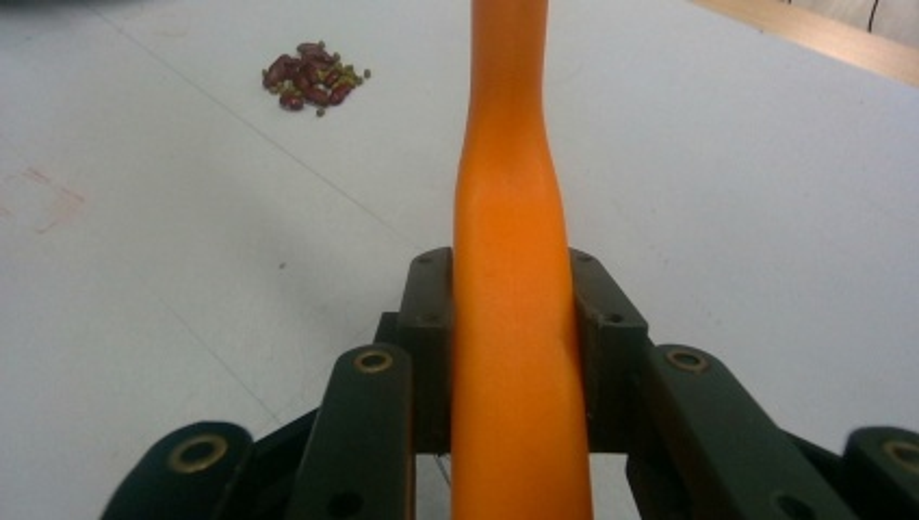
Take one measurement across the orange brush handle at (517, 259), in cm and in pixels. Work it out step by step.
Actual size ≈ 2.2 cm
Edges: (454, 262), (569, 258)
Size in the image = sqrt((569 - 454)^2 + (262 - 258)^2) = 115 px
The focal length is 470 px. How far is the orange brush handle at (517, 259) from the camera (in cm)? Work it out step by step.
Depth = focal length * actual size / size in the image = 470 * 2.2 / 115 = 9.0 cm
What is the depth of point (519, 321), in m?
0.084
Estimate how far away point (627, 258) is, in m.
0.221
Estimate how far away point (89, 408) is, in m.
0.174
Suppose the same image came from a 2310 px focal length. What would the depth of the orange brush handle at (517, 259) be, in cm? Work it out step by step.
Depth = focal length * actual size / size in the image = 2310 * 2.2 / 115 = 44.2 cm
